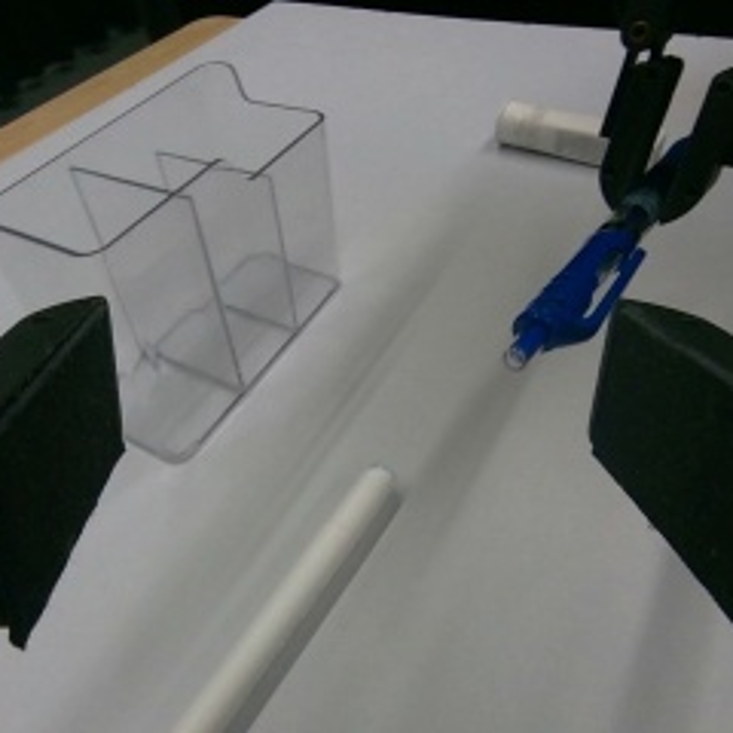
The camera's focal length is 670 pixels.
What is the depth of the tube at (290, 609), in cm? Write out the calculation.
Physical size ≈ 1.8 cm
Endpoints: (272, 596), (317, 629)
Size in the image = sqrt((317 - 272)^2 + (629 - 596)^2) = 56 px
Distance = focal length * physical size / size in the image = 670 * 1.8 / 56 = 21.5 cm
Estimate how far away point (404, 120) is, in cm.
43.9
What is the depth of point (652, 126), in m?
0.185
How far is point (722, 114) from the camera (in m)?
0.169
